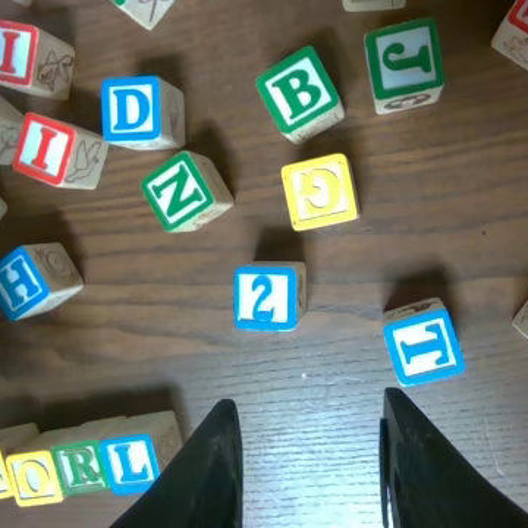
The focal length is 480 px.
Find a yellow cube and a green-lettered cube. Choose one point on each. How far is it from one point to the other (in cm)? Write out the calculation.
Yellow cube: at (317, 178), depth ≈ 21.3 cm
Green-lettered cube: at (401, 46), depth ≈ 20.2 cm
Offset across the image ≈ 6.5 cm
Depth offset = 21.3 - 20.2 = 1.1 cm
Distance = √(offset across the image² + depth offset²) = √(6.5² + 1.1²) = 6.6 cm
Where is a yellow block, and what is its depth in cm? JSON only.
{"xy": [33, 481], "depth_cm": 25.4}
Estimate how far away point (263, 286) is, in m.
0.222
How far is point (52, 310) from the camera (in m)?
0.277
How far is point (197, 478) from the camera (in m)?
0.061
